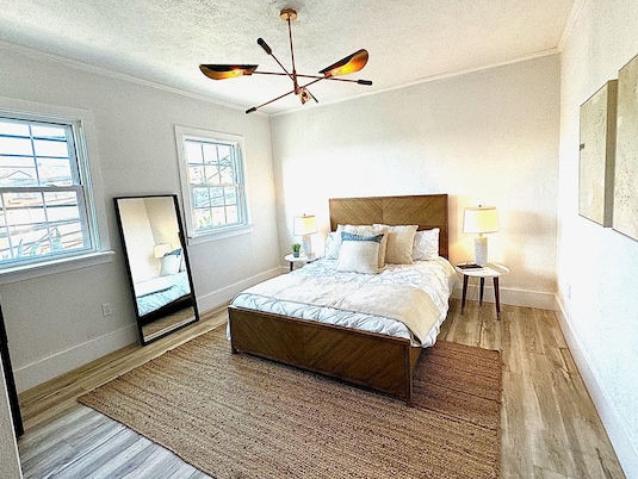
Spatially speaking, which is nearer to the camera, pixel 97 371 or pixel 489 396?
pixel 489 396

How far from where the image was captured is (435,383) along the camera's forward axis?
7.20 feet

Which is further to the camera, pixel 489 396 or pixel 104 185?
pixel 104 185

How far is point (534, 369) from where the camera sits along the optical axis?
88.9 inches

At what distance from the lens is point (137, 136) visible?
3104mm

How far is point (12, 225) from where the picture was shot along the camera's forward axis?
2.40 m

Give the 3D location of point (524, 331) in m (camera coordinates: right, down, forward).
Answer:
(1.86, 0.83, 2.81)

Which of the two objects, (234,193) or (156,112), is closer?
(156,112)

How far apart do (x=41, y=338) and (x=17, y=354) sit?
6.2 inches

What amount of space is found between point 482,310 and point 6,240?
428cm

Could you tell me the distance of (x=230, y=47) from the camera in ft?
8.12

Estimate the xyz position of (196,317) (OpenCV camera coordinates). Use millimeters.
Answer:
(-1376, 869, 3557)

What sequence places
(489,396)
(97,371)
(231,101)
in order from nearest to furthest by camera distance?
(489,396) → (97,371) → (231,101)

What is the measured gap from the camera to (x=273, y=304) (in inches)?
98.7

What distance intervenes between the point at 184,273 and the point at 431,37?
3.33m

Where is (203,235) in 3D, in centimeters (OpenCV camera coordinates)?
(-139, -6, 378)

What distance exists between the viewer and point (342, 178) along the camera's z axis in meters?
4.24

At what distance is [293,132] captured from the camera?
4527 mm

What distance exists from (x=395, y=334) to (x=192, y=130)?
10.4ft

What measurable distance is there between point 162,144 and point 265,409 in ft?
9.20

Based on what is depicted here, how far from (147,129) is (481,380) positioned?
3.72 meters

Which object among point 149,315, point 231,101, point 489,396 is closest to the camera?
point 489,396

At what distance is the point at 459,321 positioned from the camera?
3133mm
